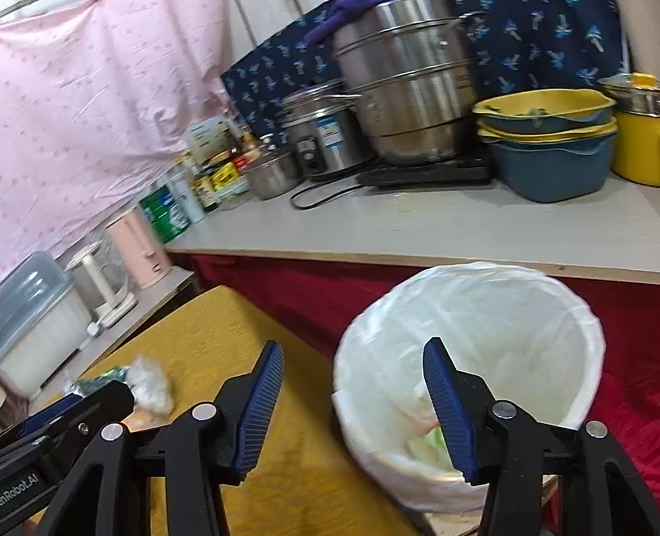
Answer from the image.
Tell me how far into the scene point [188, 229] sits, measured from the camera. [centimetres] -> I'd say 109.0 cm.
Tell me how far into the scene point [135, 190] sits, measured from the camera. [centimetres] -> Maybe 104.7 cm.
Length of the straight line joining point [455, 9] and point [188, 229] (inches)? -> 40.9 in or so.
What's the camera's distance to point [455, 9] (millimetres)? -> I'd estimate 427 mm.
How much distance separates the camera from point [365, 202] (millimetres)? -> The depth is 641 mm.
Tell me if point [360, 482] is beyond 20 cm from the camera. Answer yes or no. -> yes
